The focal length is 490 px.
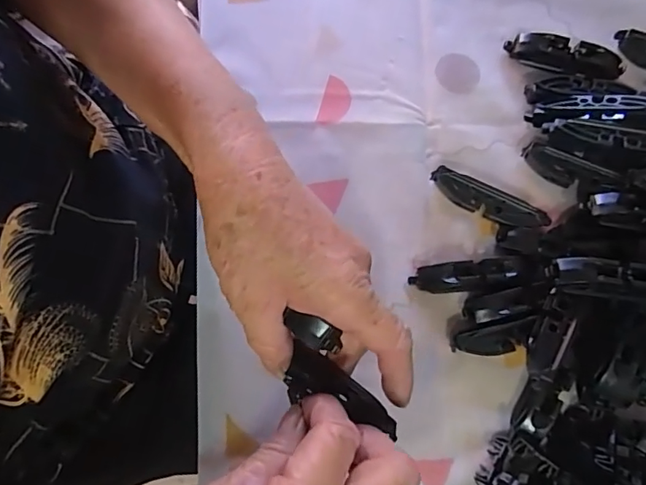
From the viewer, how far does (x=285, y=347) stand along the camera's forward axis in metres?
0.245

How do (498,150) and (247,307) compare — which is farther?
(498,150)

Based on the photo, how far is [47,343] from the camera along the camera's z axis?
283mm

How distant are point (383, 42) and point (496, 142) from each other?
0.109 meters

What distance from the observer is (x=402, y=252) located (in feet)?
1.115

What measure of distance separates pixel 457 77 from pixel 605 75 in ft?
0.327

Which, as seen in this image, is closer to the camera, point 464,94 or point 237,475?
point 237,475

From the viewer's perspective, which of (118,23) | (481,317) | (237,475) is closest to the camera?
(237,475)

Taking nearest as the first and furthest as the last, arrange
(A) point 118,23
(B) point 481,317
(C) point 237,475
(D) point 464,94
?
(C) point 237,475 < (A) point 118,23 < (B) point 481,317 < (D) point 464,94

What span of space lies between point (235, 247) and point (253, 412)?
146 millimetres

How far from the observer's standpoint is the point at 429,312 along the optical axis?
329 millimetres

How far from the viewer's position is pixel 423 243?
342 mm

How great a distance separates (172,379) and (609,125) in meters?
0.398

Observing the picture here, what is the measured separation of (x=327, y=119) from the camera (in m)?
0.351

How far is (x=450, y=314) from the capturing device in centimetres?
33.1

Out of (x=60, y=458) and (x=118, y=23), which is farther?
(x=60, y=458)

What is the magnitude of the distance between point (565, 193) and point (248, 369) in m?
0.248

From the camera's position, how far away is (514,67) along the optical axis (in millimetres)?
361

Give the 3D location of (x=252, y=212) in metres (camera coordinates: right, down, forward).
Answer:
(-0.031, -0.013, 0.214)

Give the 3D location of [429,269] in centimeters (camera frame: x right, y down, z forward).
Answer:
(7.0, 1.8, 32.4)

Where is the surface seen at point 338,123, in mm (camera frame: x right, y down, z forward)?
(11, -84, 349)

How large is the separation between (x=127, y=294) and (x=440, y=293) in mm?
215

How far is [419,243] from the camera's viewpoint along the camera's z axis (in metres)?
0.342
